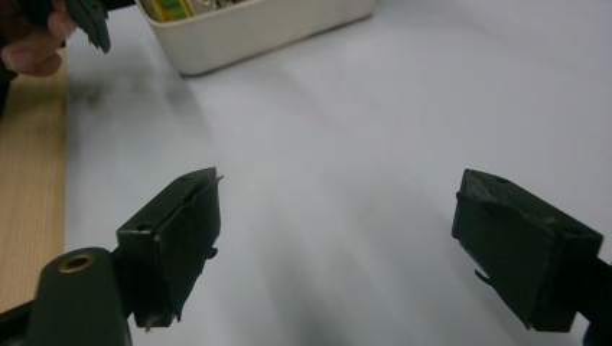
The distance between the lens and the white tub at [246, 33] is 26 cm.
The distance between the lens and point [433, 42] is 28 cm.
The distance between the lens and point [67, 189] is 20 cm.
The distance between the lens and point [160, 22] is 24 cm.
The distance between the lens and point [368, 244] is 15 cm.
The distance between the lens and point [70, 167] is 21 cm.
